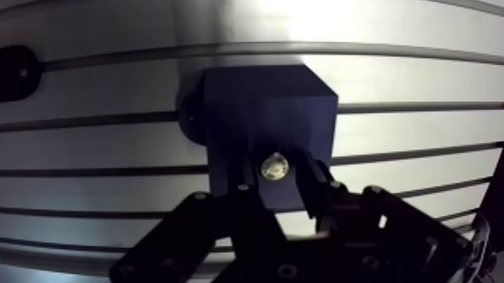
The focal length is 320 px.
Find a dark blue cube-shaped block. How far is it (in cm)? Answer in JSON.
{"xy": [271, 104], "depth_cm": 16.9}
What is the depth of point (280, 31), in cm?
21.7
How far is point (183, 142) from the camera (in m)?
0.256
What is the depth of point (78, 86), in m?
0.232
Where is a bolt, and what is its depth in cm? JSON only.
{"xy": [275, 166], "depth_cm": 17.6}
